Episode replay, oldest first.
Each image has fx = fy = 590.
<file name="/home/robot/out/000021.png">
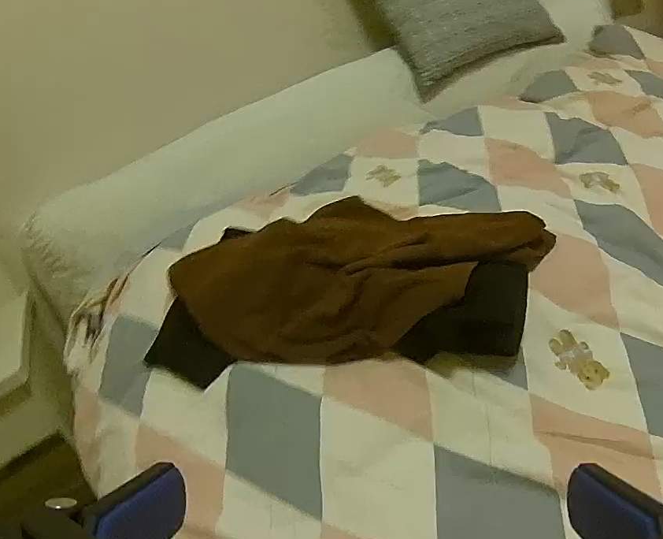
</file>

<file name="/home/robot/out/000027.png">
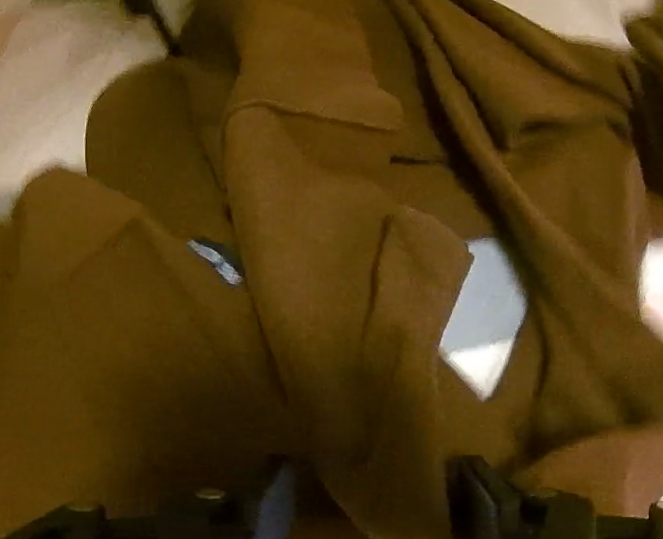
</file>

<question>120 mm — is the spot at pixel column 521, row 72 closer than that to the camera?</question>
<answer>No.</answer>
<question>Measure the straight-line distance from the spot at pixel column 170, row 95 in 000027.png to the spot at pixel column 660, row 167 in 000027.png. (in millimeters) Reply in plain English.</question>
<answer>From the spot at pixel column 170, row 95 in 000027.png to the spot at pixel column 660, row 167 in 000027.png it is 218 mm.</answer>
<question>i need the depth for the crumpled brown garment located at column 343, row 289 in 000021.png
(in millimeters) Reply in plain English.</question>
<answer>The z-distance from the camera to the crumpled brown garment located at column 343, row 289 in 000021.png is 639 mm.</answer>
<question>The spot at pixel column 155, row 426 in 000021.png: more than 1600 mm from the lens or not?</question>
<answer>No.</answer>
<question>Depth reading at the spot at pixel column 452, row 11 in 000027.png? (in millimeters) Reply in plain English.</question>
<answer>The estimated depth of the spot at pixel column 452, row 11 in 000027.png from the camera is 240 mm.</answer>
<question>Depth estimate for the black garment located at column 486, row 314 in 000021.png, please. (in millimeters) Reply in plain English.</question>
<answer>From the look of it, the black garment located at column 486, row 314 in 000021.png is 574 mm from the camera.</answer>
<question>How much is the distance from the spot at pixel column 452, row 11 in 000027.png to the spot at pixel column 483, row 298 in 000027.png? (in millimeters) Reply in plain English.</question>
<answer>The distance separating the spot at pixel column 452, row 11 in 000027.png and the spot at pixel column 483, row 298 in 000027.png is roughly 129 mm.</answer>
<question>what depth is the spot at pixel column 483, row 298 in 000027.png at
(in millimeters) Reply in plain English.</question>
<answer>From the lens, the spot at pixel column 483, row 298 in 000027.png is about 230 mm away.</answer>
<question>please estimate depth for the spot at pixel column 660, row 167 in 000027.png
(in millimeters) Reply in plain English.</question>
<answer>The spot at pixel column 660, row 167 in 000027.png sits 229 mm from the camera.</answer>
